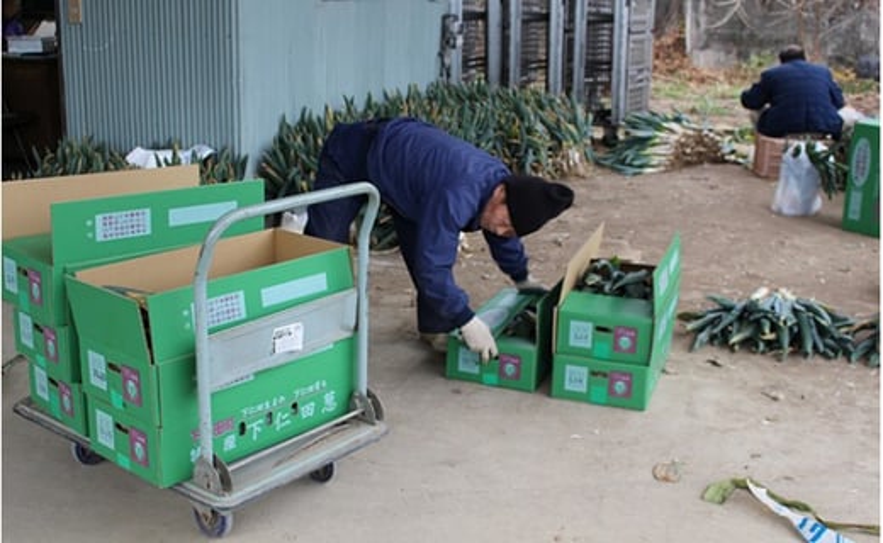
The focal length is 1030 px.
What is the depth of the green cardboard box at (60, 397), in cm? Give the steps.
Endpoints: (29, 360), (85, 435)
Physical span ~ 30.6 cm
Span in pixels = sqrt((85 - 29)**2 + (435 - 360)**2) = 94 px
Distance from the camera = focal length * physical span / span in pixels = 1030 * 30.6 / 94 = 335.3 cm
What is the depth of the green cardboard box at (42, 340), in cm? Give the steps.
Endpoints: (14, 308), (79, 381)
Physical span ~ 31.3 cm
Span in pixels = sqrt((79 - 14)**2 + (381 - 308)**2) = 98 px
Distance from the camera = focal length * physical span / span in pixels = 1030 * 31.3 / 98 = 329.0 cm
